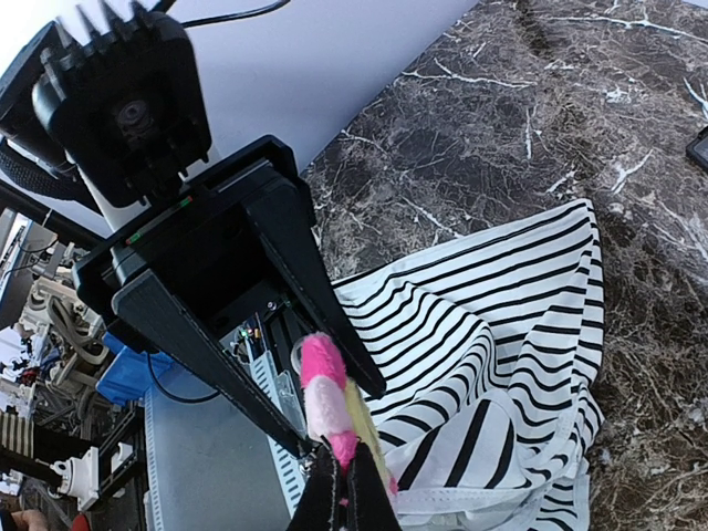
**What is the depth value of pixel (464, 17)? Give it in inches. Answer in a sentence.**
The z-distance from the camera to pixel (464, 17) is 23.6 inches.

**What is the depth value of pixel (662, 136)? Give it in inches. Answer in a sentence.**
The z-distance from the camera to pixel (662, 136) is 11.0 inches.

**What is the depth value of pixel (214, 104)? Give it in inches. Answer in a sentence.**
The z-distance from the camera to pixel (214, 104) is 23.6 inches.

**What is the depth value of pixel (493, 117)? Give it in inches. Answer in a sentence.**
The z-distance from the camera to pixel (493, 117) is 17.6 inches.

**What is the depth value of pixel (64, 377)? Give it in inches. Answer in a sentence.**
The z-distance from the camera to pixel (64, 377) is 75.5 inches.

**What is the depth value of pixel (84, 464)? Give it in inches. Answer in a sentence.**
The z-distance from the camera to pixel (84, 464) is 29.0 inches.

